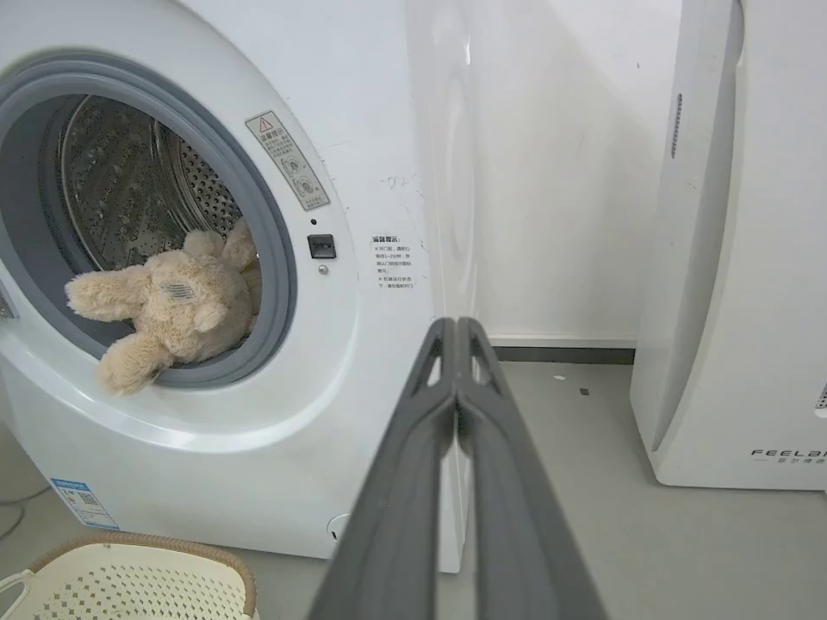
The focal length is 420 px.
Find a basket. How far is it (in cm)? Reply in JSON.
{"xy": [115, 575], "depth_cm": 51.0}
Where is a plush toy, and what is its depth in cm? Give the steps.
Position in the image: (183, 295)
Endpoints: (154, 256), (195, 361)
Size in the image = √((195 − 154)² + (361 − 256)²) = 113 px
True size ≈ 12.9 cm
Depth = focal length × true size ÷ size in the image = 420 × 12.9 ÷ 113 = 47.9 cm
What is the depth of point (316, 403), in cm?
44.8
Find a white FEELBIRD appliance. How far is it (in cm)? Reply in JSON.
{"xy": [818, 334], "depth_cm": 48.6}
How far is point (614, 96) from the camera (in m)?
0.730
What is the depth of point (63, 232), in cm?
48.9
